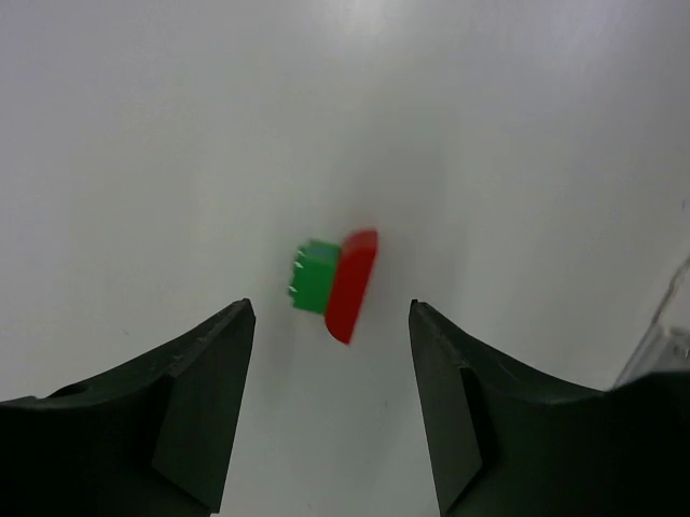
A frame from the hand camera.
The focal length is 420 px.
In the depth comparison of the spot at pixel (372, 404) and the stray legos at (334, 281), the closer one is the stray legos at (334, 281).
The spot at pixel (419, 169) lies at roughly 24.2 cm from the camera.
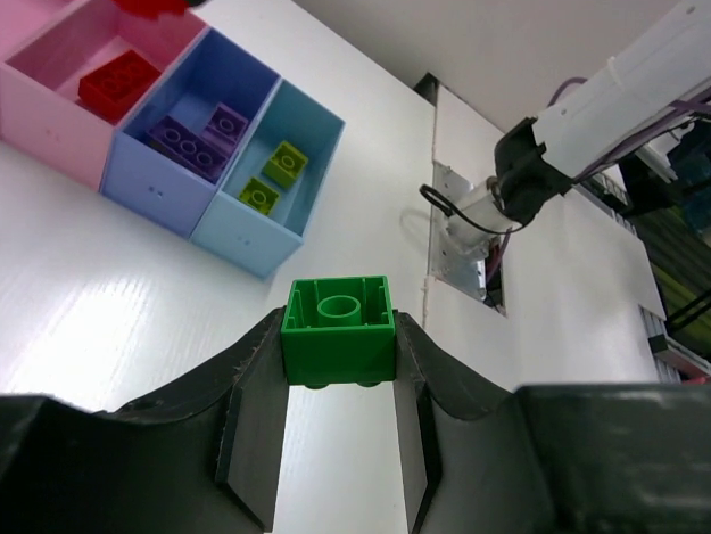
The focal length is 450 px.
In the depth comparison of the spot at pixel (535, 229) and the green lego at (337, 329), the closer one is the green lego at (337, 329).
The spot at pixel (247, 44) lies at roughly 52.7 cm from the camera.
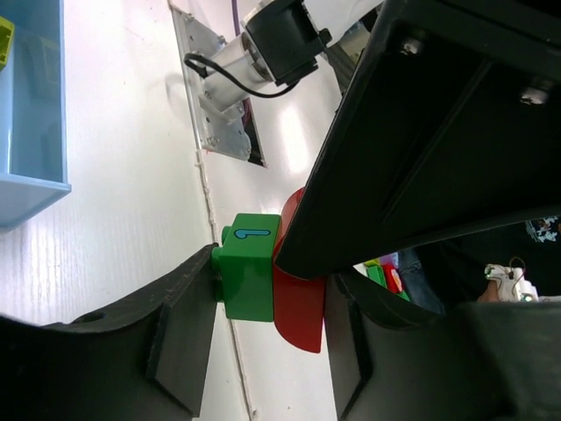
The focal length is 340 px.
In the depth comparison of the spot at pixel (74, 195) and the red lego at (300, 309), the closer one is the red lego at (300, 309).
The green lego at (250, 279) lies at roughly 12.7 cm from the camera.
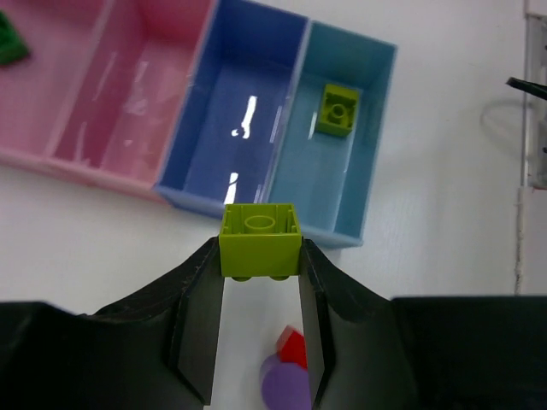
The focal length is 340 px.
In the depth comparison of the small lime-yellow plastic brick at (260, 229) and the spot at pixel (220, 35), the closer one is the small lime-yellow plastic brick at (260, 229).
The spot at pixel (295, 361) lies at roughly 25.4 cm from the camera.
